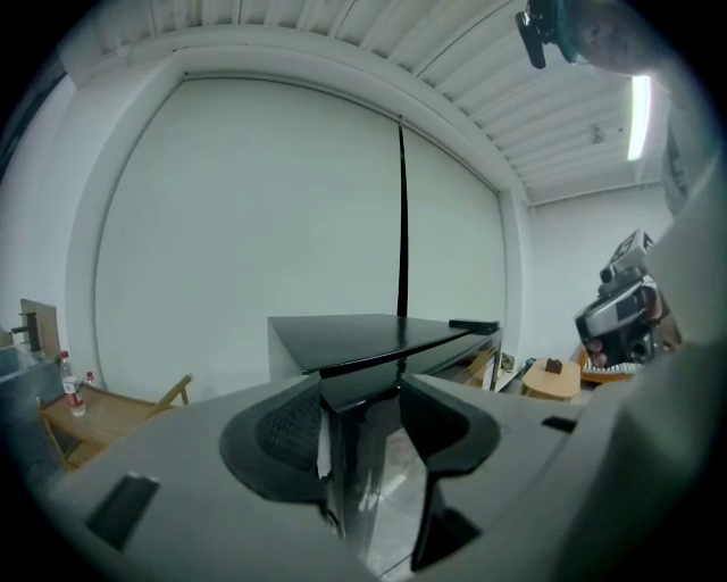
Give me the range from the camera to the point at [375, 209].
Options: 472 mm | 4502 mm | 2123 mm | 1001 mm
1001 mm

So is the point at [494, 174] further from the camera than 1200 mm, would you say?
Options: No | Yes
Yes

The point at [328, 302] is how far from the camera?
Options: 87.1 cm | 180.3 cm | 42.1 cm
87.1 cm

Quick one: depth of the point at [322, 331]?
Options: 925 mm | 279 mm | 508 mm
279 mm

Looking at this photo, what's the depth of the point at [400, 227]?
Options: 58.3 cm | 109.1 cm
109.1 cm

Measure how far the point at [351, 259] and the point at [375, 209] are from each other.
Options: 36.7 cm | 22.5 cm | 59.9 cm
36.7 cm

